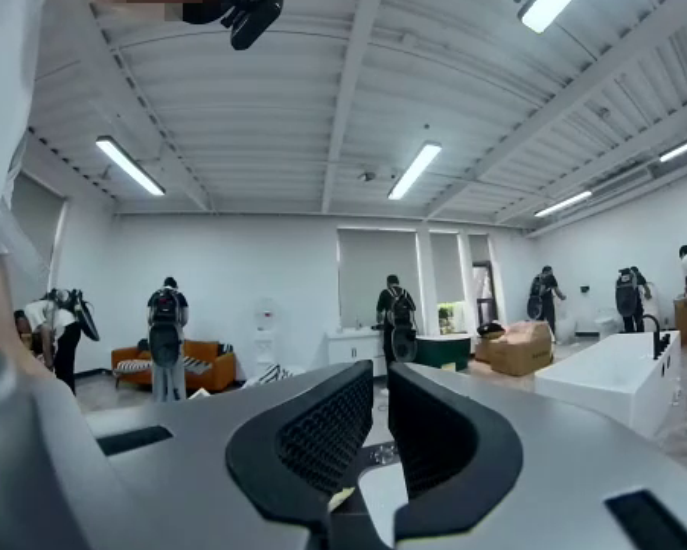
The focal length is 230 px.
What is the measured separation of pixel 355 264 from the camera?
3.820 meters

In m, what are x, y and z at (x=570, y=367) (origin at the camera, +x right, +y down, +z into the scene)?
(1.606, 0.748, 1.147)

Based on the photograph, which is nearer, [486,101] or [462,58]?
[462,58]

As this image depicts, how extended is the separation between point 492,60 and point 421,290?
11.398 ft

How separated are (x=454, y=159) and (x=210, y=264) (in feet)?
12.665

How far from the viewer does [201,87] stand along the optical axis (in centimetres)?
143.2

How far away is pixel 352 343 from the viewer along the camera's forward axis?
3194mm

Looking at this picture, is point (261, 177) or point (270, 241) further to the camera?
point (270, 241)

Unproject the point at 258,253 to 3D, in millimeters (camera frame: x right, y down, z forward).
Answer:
(-1354, -319, 3597)

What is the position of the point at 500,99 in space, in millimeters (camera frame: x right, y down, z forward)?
(1372, -1580, 1409)

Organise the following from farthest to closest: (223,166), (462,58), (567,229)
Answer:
(567,229) → (223,166) → (462,58)

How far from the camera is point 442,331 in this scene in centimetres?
412.5

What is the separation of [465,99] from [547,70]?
0.780 m

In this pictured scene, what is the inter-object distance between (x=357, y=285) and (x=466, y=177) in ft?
7.785

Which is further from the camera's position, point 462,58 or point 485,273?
point 485,273

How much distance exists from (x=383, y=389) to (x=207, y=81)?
3.808 meters

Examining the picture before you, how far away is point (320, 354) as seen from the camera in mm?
3534

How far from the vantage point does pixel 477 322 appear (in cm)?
402.3

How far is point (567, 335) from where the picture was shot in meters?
3.101

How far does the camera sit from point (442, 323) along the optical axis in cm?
414.0

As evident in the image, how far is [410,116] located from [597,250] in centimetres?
443.3

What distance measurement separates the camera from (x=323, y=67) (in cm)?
133.7

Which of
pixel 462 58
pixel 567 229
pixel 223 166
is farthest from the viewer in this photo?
pixel 567 229
